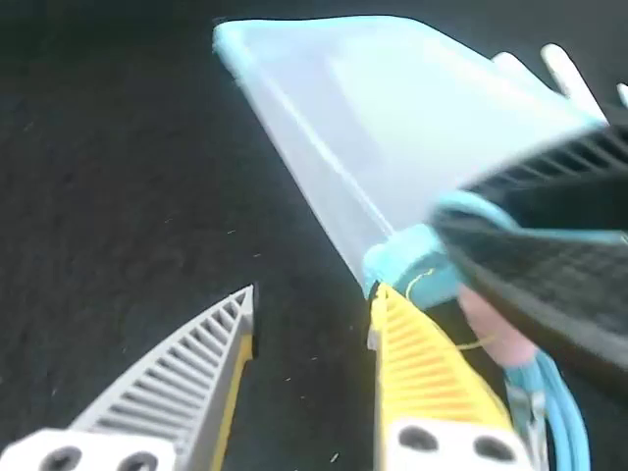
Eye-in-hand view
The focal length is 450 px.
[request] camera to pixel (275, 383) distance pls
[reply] 7.7 inches
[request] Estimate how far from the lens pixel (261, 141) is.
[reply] 10.6 inches
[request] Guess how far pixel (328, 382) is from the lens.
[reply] 7.8 inches
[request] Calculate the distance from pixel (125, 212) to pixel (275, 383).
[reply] 4.8 inches
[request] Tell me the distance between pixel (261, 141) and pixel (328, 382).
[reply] 5.7 inches
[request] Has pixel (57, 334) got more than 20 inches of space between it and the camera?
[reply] No
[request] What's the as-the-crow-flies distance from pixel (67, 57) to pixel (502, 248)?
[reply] 12.1 inches
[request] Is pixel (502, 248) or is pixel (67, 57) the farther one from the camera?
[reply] Pixel (67, 57)
